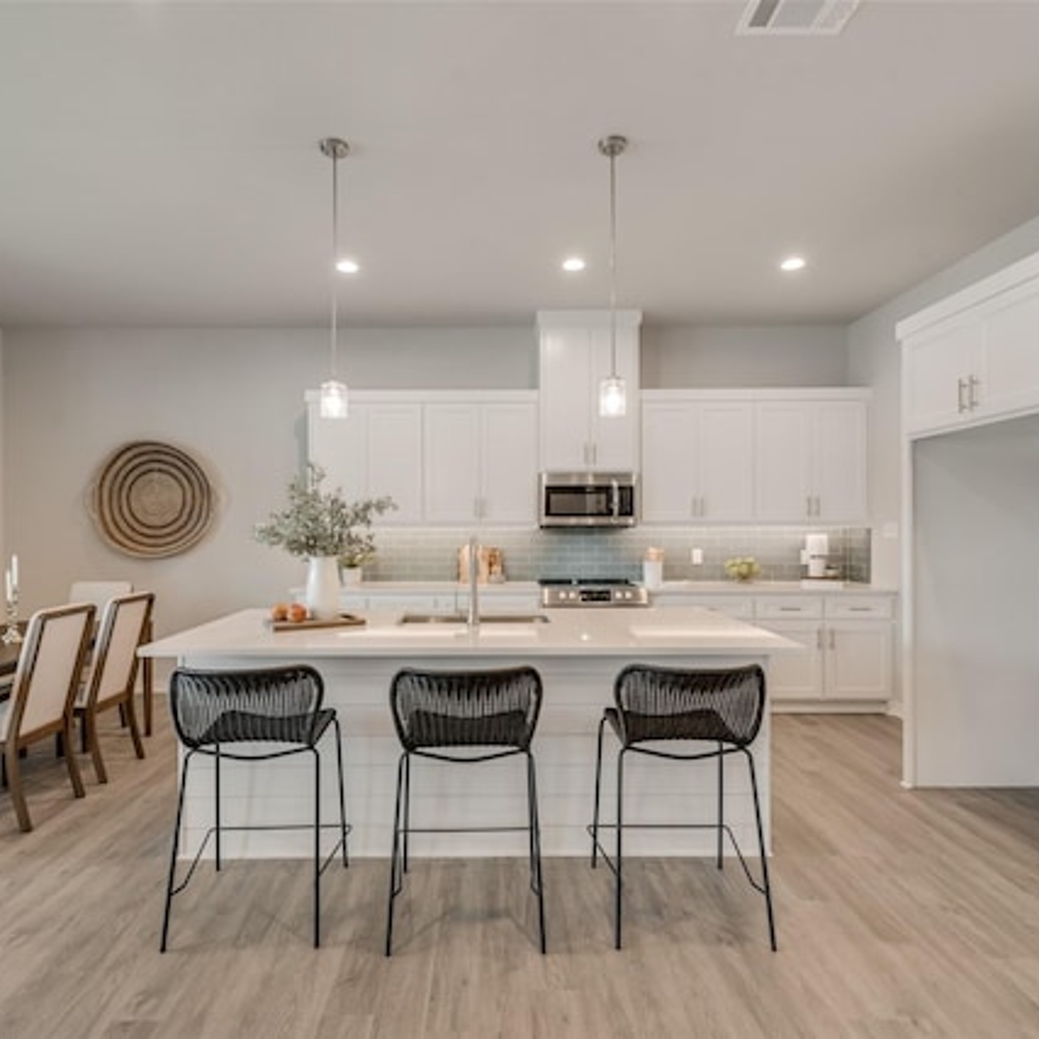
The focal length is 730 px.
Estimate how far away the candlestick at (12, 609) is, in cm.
380.7
